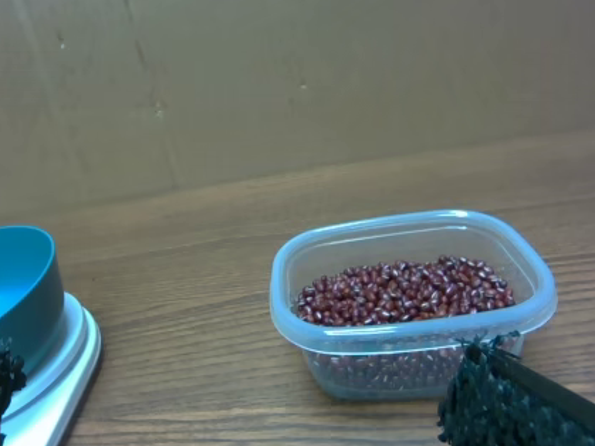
Query: Is the Euclidean distance from the gripper fingertips to the scale at (x=43, y=404) greater than 60 cm? Answer yes or no.
Result: no
Query: What 3D move in camera directions (left/right, up/down, forward/back) takes the scale at (x=43, y=404) to the position of the bowl at (x=389, y=361)? Answer in cm.
Result: right: 21.5 cm, up: 5.0 cm, back: 6.0 cm
